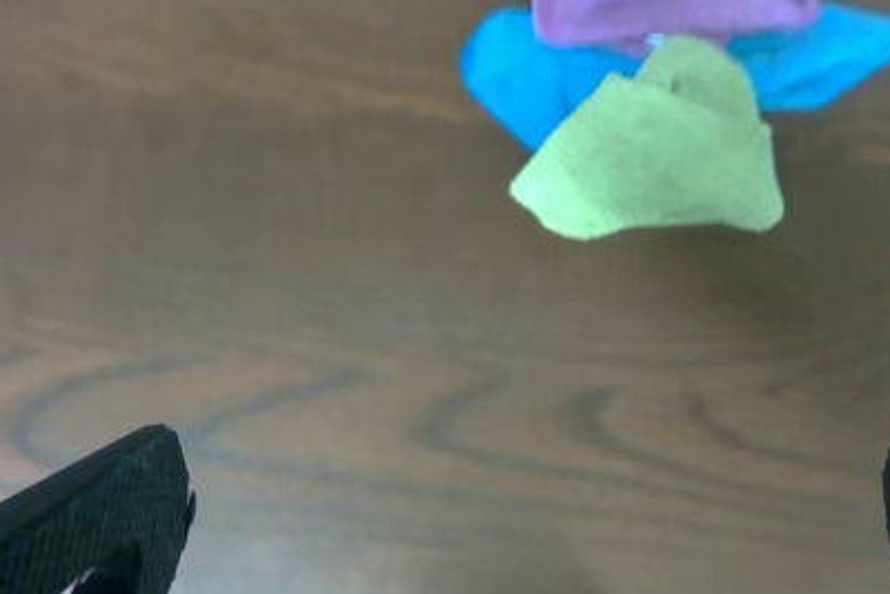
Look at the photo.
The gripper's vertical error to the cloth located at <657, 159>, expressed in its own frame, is 7.7 centimetres down.
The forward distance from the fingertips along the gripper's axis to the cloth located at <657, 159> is 33.4 centimetres.
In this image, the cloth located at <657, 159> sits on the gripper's right.
